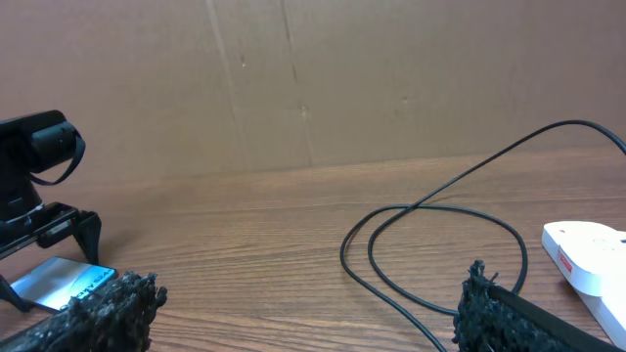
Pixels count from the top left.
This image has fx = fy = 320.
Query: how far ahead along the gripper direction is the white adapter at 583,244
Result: 0.16 m ahead.
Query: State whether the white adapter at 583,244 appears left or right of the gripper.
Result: That's right.
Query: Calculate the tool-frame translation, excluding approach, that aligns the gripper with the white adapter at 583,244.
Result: It's 0.24 m to the right and 0.10 m down.
